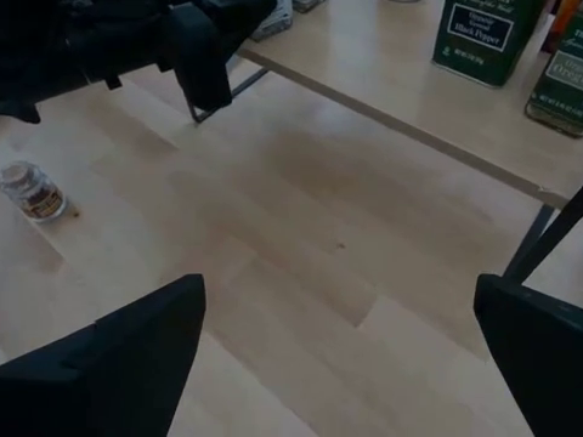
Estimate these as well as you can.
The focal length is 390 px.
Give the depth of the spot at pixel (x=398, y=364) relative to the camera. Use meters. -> Estimated at 0.323 m.
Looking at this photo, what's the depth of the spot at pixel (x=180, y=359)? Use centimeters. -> 8.8 cm from the camera.
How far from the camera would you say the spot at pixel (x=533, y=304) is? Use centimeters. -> Depth: 8.1 cm.
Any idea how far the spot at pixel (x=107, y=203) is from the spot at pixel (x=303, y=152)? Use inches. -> I get 9.0 in.
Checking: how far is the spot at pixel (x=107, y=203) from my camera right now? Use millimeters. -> Roughly 442 mm from the viewpoint.
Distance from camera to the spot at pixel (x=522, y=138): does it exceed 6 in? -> Yes
